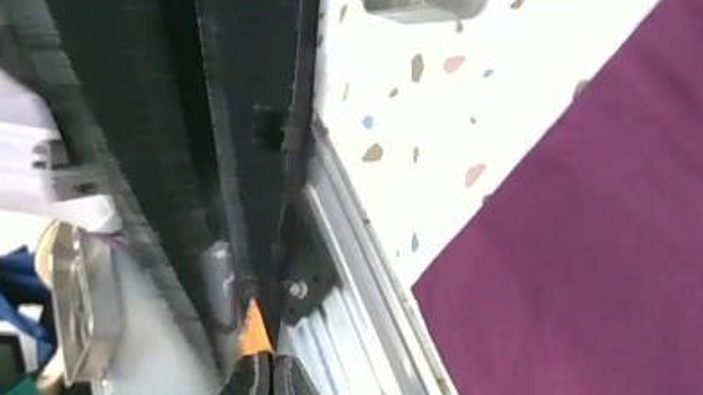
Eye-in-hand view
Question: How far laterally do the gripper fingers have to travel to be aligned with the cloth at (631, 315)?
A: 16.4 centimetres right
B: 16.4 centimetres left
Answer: A

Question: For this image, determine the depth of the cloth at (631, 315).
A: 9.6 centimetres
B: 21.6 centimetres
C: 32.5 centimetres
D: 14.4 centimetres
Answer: C

